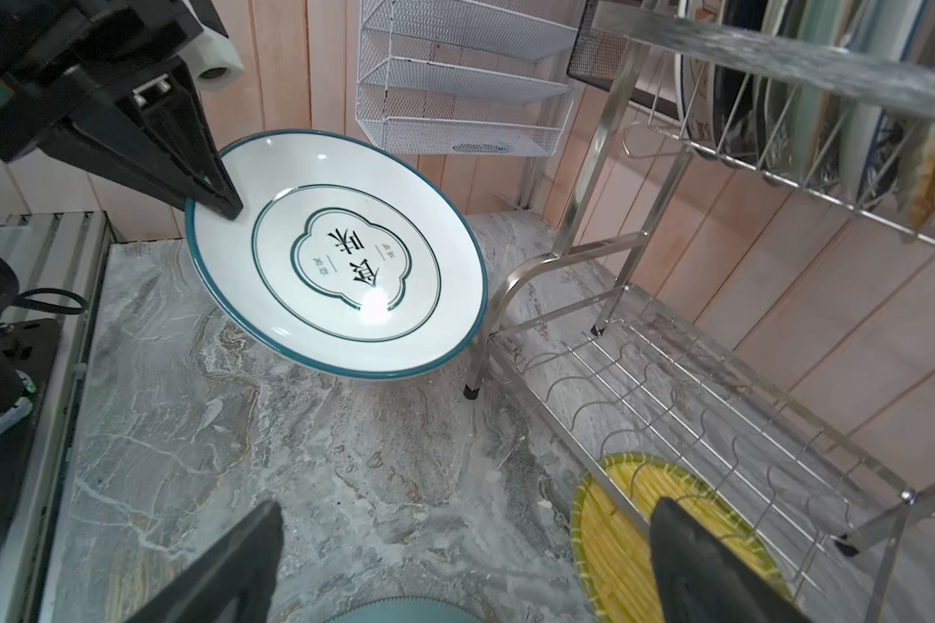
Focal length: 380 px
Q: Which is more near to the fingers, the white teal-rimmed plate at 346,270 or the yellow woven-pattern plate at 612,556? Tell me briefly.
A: The answer is the white teal-rimmed plate.
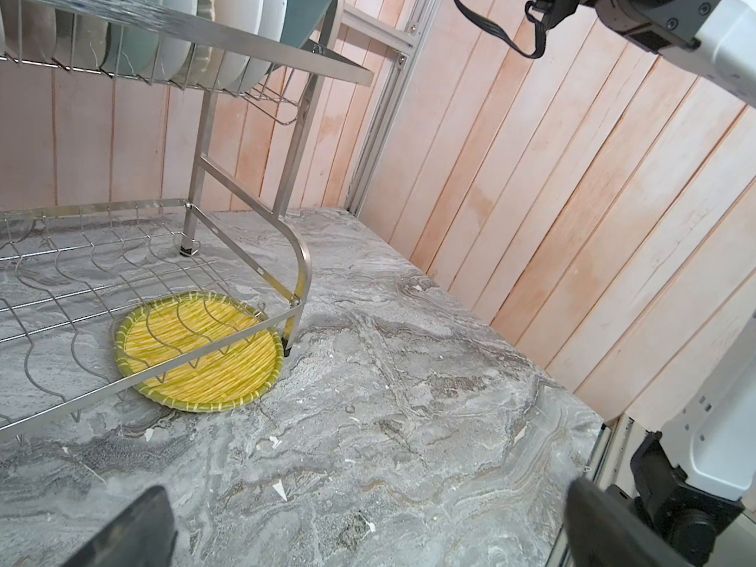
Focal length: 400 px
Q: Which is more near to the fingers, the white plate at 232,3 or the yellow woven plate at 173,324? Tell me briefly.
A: The answer is the white plate.
